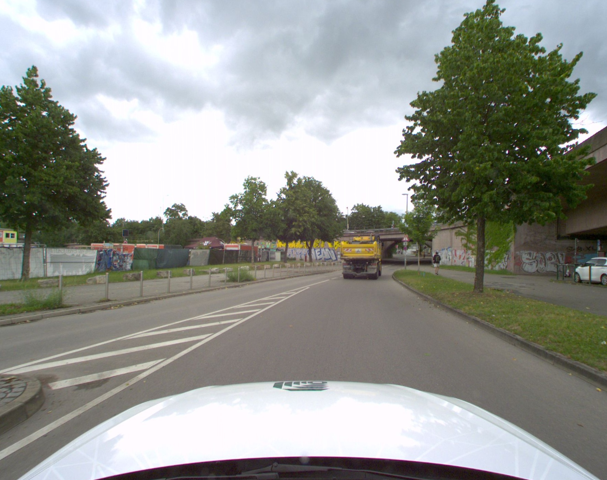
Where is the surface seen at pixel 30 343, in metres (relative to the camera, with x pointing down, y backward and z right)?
(1.79, -5.59, -4.79)

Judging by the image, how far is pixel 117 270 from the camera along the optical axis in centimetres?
2470

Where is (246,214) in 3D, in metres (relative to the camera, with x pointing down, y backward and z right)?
(-2.71, -36.17, -6.30)

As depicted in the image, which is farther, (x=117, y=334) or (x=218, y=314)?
(x=218, y=314)

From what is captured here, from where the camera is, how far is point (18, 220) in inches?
642

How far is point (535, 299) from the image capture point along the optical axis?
1022cm

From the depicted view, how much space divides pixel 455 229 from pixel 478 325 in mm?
39394

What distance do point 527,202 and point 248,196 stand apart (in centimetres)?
2959

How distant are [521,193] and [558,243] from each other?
2250 cm

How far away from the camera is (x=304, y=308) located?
32.7 ft

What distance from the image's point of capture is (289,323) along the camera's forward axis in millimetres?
7603

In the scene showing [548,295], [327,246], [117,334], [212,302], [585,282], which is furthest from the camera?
[327,246]

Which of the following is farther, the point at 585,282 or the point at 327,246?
the point at 327,246

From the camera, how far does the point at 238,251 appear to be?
42.7 metres

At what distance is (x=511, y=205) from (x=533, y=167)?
1.13 metres

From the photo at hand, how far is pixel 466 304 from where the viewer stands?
9.32 meters

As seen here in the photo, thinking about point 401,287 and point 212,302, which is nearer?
point 212,302

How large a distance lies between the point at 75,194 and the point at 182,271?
35.5 ft

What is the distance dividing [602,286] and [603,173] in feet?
22.2

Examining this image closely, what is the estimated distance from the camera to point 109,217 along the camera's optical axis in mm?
18905

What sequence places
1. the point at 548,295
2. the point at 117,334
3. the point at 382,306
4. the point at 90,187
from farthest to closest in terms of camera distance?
the point at 90,187, the point at 548,295, the point at 382,306, the point at 117,334

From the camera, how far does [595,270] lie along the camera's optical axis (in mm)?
17464

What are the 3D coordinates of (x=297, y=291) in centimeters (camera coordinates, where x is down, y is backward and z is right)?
(235, -1510, -32)
